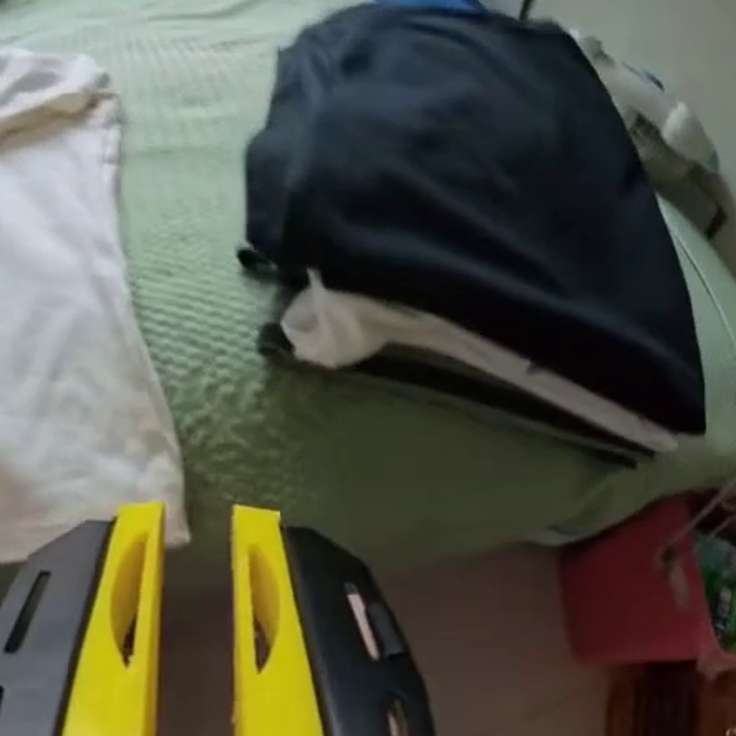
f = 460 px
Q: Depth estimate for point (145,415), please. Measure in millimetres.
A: 183
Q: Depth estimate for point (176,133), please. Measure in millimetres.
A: 311
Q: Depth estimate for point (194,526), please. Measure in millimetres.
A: 196
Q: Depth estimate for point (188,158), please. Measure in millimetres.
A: 293
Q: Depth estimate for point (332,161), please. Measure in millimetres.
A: 193
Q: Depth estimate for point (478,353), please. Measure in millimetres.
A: 228
